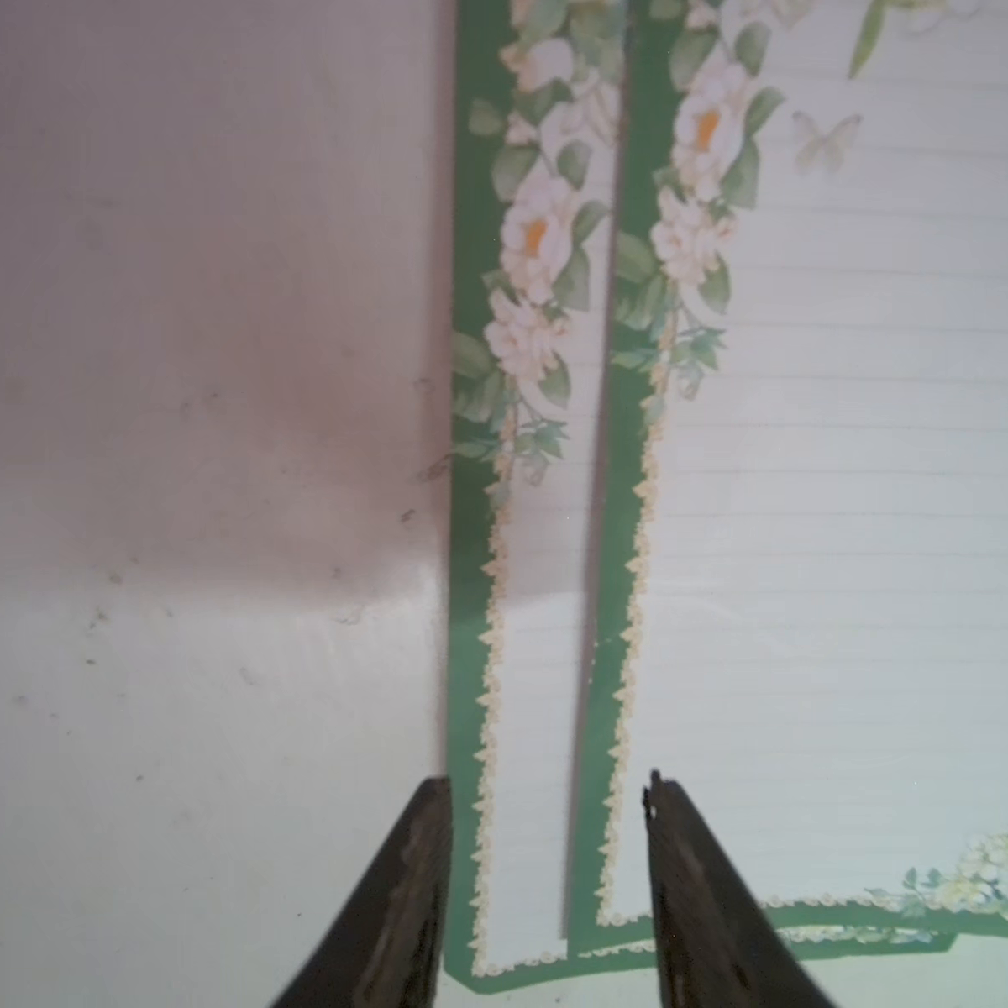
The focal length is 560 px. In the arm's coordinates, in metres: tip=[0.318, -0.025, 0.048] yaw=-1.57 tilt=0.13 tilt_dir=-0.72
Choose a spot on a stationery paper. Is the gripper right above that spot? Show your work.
Stationery paper: pixel (976, 561)
Spot straight below the gripper: (532, 664)
Offset right in the image ≈ 0.103 m
Offset up in the image ≈ 0.021 m
Image right, in the arm's axes = (cos(yaw), sin(yaw)) = (cos(-1.57), sin(-1.57)) = (0.001, -1.000)
Image up, in the arm's axes = (-sin(yaw), cos(yaw)) = (1.000, 0.001)
Move = offset right · image right + offset up · image up = 0.103 · (0.001, -1.000) + 0.021 · (1.000, 0.001) = (0.021, -0.103) m
Target = tip + move = (0.318, -0.025) + (0.021, -0.103) = (0.339, -0.128) m
Length of the move = √(0.021² + (-0.103)²) = 0.105 m
Lined up (within 0.02 m)? 0.105 ≥ 0.02, so no
